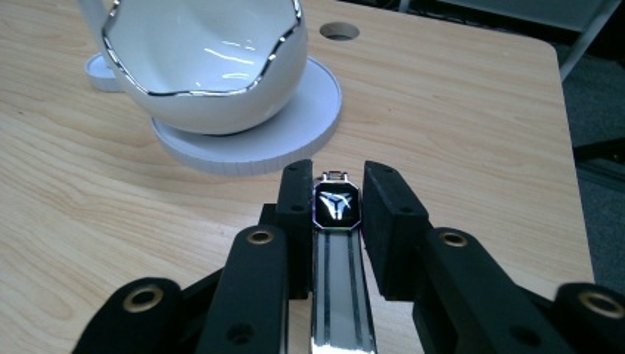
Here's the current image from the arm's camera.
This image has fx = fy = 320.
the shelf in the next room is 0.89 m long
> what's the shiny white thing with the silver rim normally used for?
holding food or drink
> Which is closest to the camera between the bowl @ column 207, row 67 and point column 207, row 95? Reply in plain English.
Between the bowl @ column 207, row 67 and point column 207, row 95, the one that comes first in depth is point column 207, row 95.
> What's nearer the camera in this picture, the watch @ column 336, row 205 or point column 183, row 189? Reply in plain English.
Between the watch @ column 336, row 205 and point column 183, row 189, the lens is nearest to the watch @ column 336, row 205.
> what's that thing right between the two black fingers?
it looks like a watch with a dark face and a silvery band.
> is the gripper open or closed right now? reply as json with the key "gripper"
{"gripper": "closed"}
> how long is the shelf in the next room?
0.89 m
